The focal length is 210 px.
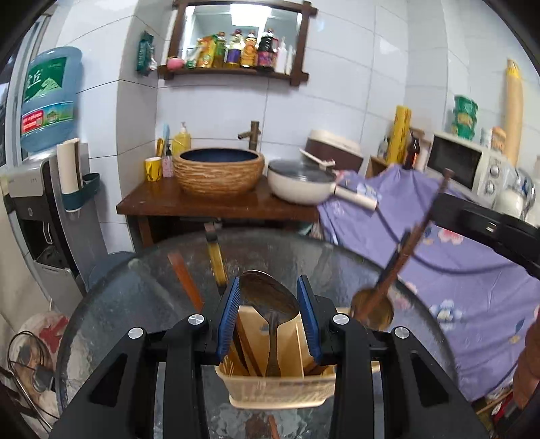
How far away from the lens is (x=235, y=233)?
23.00 inches

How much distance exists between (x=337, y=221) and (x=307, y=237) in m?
0.231

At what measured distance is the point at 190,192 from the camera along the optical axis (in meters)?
0.755

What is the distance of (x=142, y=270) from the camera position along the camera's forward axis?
399 millimetres

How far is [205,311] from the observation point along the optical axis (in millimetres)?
85

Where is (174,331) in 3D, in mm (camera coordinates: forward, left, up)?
(69, 38, -42)

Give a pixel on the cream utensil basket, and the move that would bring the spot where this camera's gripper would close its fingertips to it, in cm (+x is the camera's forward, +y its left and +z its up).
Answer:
[276, 392], offset (1.7, -0.7, -11.9)

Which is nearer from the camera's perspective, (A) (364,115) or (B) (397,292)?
(B) (397,292)

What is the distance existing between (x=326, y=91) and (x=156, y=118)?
3.100 feet

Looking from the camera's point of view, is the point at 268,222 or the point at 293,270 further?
the point at 268,222

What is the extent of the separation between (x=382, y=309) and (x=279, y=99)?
3.584 ft

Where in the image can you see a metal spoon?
(270, 297)

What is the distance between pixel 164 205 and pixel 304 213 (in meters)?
0.521

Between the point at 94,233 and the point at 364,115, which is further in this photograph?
the point at 364,115

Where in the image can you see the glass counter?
[134,297]

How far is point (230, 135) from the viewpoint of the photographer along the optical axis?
1.014m

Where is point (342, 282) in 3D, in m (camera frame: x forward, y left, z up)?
(0.453, -0.169, -0.130)

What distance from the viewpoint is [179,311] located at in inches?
13.02

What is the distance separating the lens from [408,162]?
87.0cm

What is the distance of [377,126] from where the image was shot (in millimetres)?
1070
